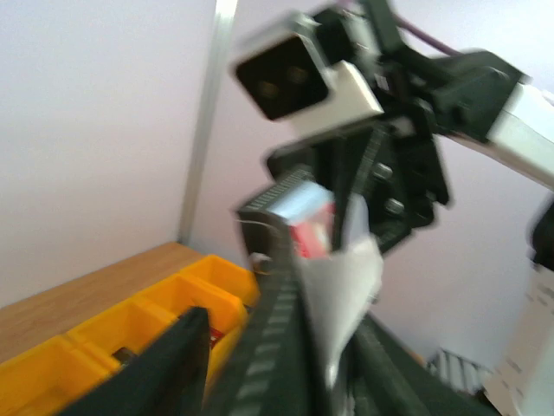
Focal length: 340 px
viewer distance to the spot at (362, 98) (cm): 19
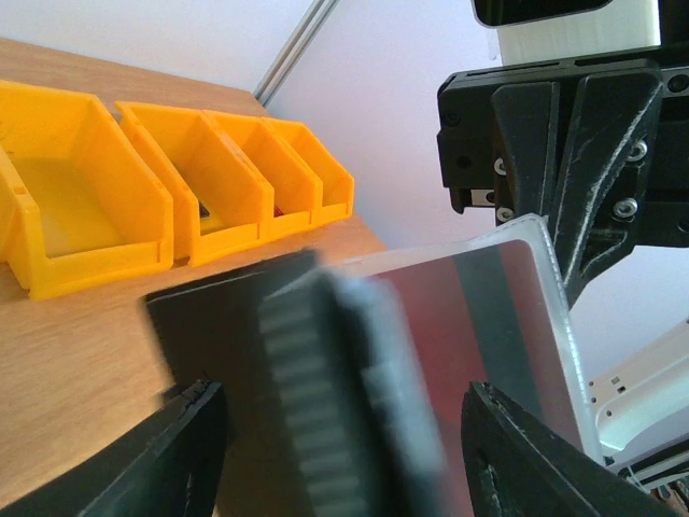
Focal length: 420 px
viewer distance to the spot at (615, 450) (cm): 42
